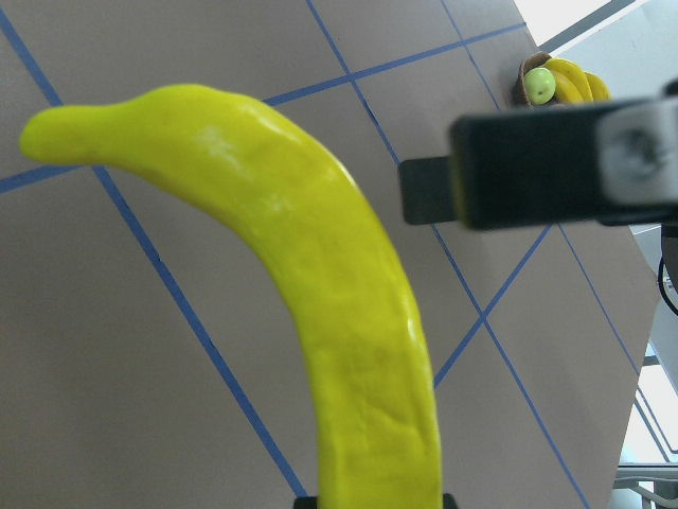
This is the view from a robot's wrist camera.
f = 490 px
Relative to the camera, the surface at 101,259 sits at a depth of 15.7 in.
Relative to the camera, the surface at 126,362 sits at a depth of 15.3 in.
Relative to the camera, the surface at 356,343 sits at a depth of 5.1 in.
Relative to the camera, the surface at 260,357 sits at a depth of 18.4 in.
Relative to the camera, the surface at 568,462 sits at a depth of 30.5 in.
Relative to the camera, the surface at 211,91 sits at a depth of 5.3 in.
